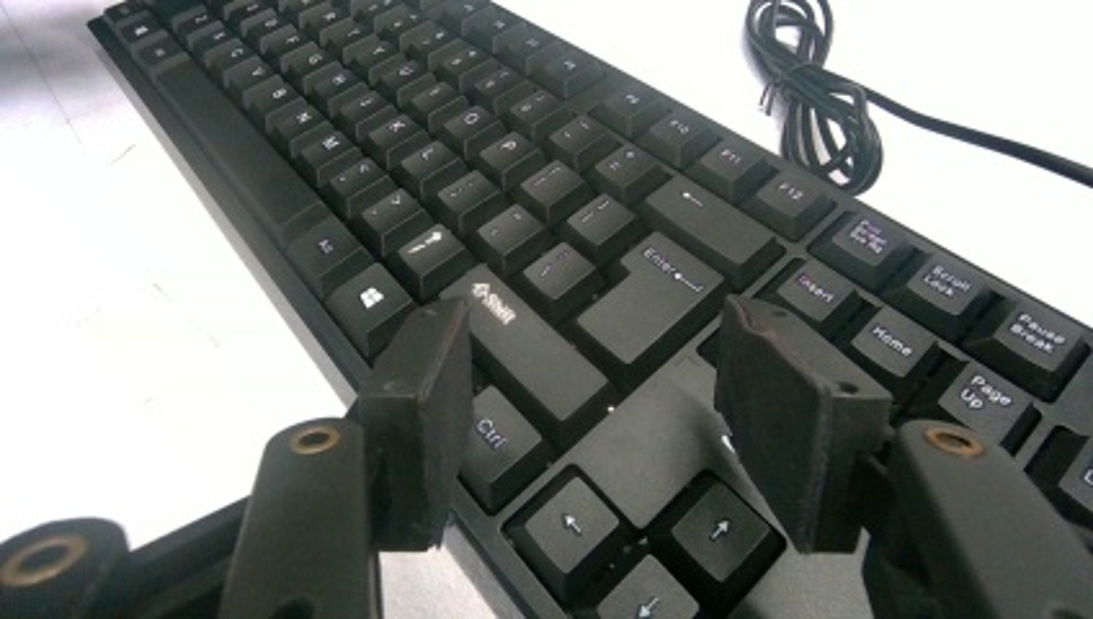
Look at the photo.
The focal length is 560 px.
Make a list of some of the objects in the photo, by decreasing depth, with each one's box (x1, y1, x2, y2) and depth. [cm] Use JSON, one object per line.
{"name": "black coiled cable", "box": [745, 0, 1093, 193], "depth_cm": 18.2}
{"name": "black keyboard", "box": [90, 0, 1093, 616], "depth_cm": 17.2}

